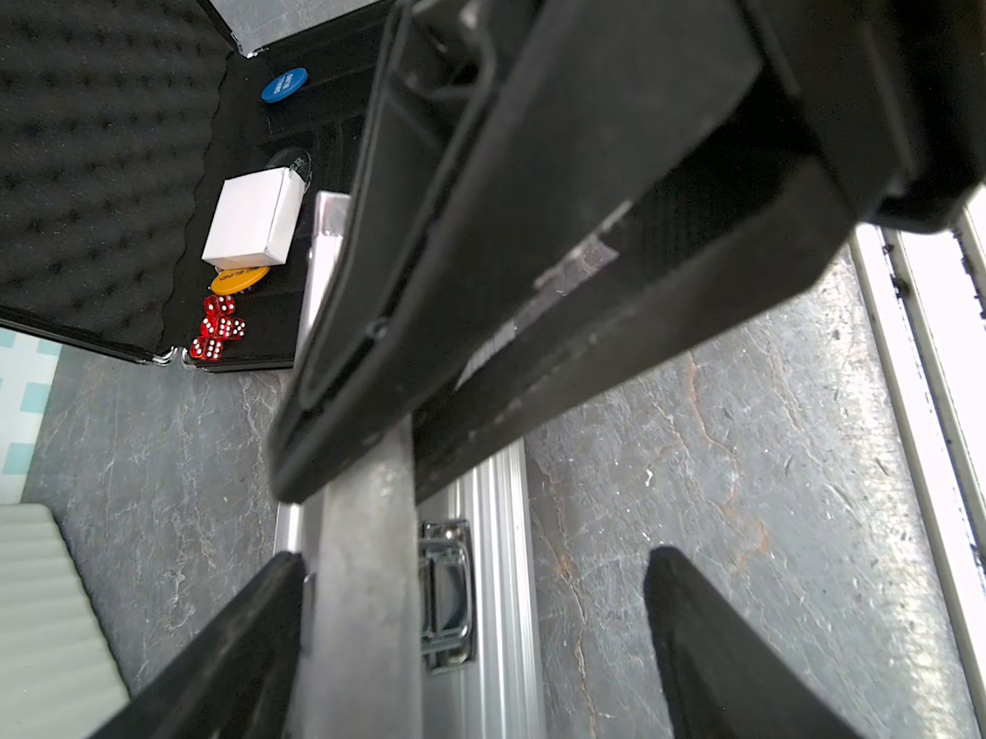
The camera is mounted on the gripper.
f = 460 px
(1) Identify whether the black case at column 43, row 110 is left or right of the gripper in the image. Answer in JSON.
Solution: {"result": "left"}
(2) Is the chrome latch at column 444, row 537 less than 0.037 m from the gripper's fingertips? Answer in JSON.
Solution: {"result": true}
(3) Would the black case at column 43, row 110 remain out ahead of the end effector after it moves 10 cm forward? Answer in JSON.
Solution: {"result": true}
